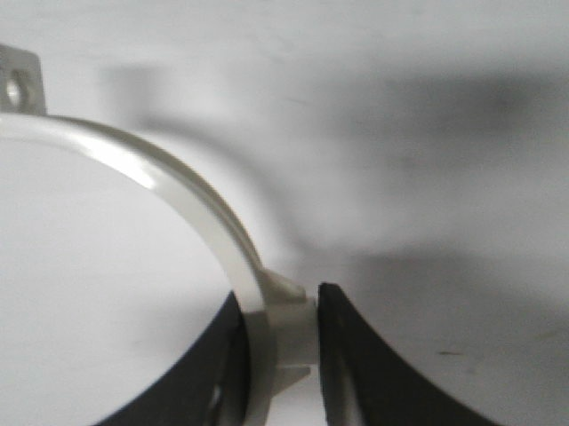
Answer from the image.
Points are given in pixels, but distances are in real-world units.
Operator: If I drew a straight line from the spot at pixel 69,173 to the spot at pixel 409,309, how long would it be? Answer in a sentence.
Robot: The spot at pixel 69,173 and the spot at pixel 409,309 sit about 4.8 inches from each other.
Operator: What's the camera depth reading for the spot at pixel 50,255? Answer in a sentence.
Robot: The spot at pixel 50,255 sits 6.0 inches from the camera.
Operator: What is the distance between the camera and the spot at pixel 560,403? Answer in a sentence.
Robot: The z-distance from the camera to the spot at pixel 560,403 is 5.7 inches.
